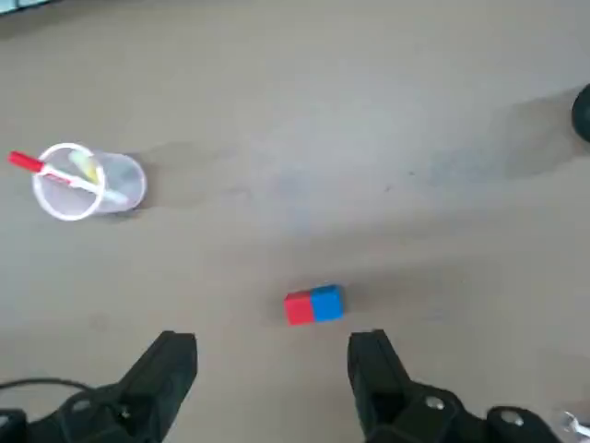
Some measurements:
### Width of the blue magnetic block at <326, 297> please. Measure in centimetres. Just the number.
3.8

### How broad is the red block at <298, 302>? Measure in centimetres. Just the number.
3.4

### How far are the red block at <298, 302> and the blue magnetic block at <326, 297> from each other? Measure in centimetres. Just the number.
3.7

